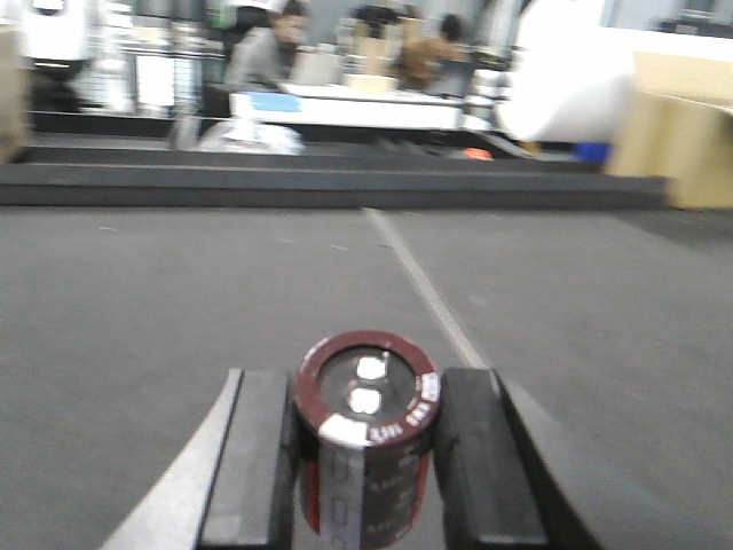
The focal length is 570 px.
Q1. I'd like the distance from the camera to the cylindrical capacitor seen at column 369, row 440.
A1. 10.4 cm

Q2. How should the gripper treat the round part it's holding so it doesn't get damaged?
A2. Keep a steady, gentle squeeze on its sides so the casing isn't dented and it doesn't slip out.

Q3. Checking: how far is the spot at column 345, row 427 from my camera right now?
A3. 10.5 cm

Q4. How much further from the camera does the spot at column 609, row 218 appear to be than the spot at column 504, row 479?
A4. 108.1 cm

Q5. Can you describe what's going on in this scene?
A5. Two dark gripper fingers hold a small cylinder with a dark reddish rim and pale markings over a dark grey surface with a light line across it. Beyond a low dark ledge, the blurry background shows people near a white desk, with cardboard boxes and other clutter around.

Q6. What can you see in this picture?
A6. Gripper fingers, a cylindrical part, dark surface, people, a desk, cardboard boxes

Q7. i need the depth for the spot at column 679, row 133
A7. 126.0 cm

